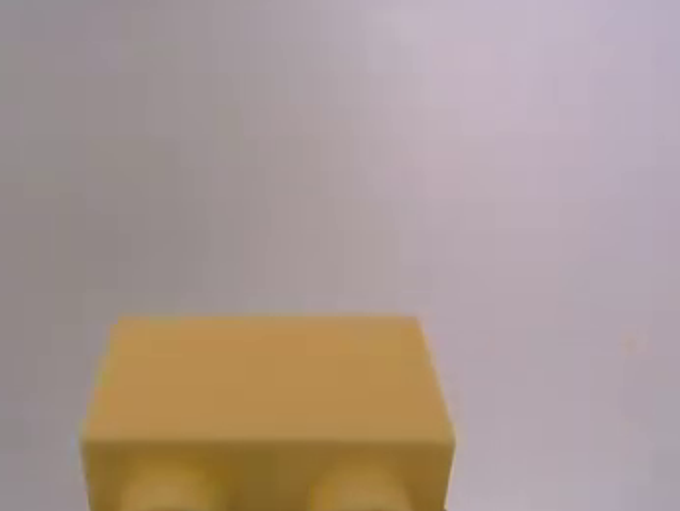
[request] Could you check which is nearer to the camera, the spot at (649, 179) or the yellow block at (268, 466)? Answer in a sentence.
[reply] Pretty sure it's the yellow block at (268, 466).
[request] Find the distance between the yellow block at (268, 466) and the spot at (425, 107). Answer in a sentence.
[reply] It's about 4.1 in.
[request] Tell me the distance between the camera and the spot at (376, 303). Answer in a sentence.
[reply] Its depth is about 6.7 in.
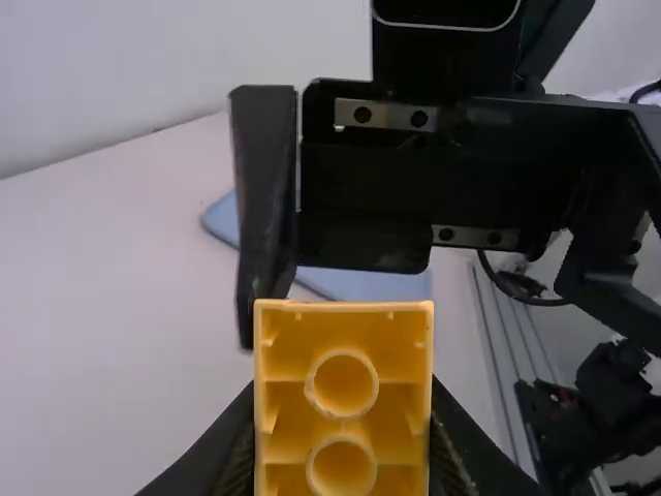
[request] Could you check which is nearer to the camera, the yellow block at (343, 397) or the spot at (630, 47)? Answer in a sentence.
[reply] Pretty sure it's the yellow block at (343, 397).
[request] Find the distance between the spot at (343, 97) and the yellow block at (343, 397). Answer in a sentence.
[reply] It's about 4.1 in.
[request] Tell me the distance between the camera and the spot at (343, 97). Answer in a sentence.
[reply] Its depth is about 5.5 in.
